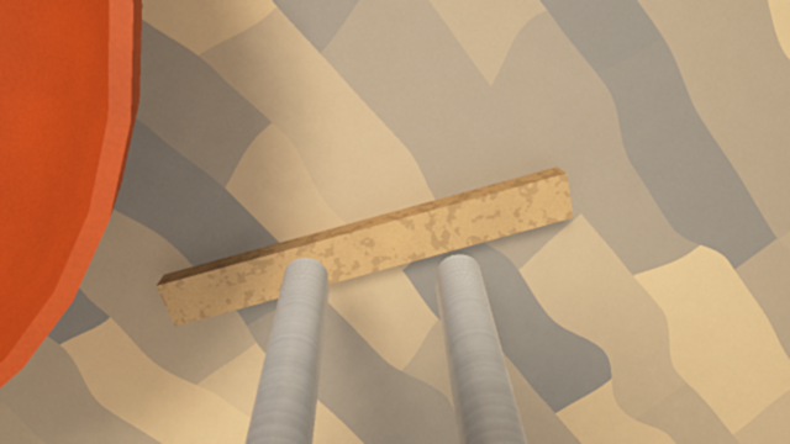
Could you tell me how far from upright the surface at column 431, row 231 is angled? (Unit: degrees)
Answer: 90 degrees.
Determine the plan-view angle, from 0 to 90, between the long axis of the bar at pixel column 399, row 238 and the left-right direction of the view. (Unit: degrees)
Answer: 15 degrees.
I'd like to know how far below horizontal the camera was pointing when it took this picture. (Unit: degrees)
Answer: 69 degrees.
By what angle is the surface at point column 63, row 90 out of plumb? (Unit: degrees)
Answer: 46 degrees.
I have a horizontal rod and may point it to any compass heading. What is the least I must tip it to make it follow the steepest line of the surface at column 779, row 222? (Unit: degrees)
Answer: 0 degrees.
